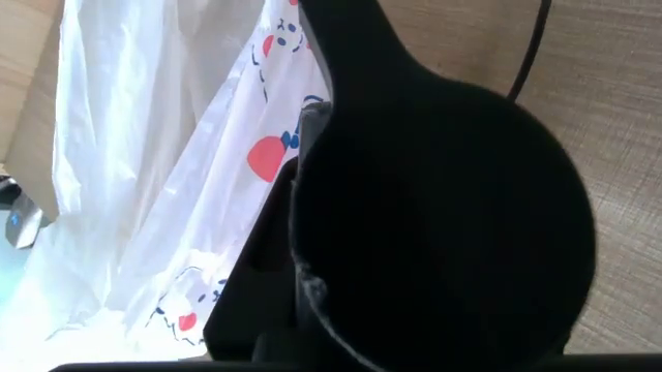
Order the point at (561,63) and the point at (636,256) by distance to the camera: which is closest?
The point at (636,256).
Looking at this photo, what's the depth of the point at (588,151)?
~15.2 centimeters.
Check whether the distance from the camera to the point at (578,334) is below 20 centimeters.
Yes.
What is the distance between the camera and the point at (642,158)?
~14.3 centimeters.
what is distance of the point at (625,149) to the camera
~14.6 centimeters.
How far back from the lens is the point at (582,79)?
~15.7 centimeters.
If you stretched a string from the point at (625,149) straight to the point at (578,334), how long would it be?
~8.3 centimeters.
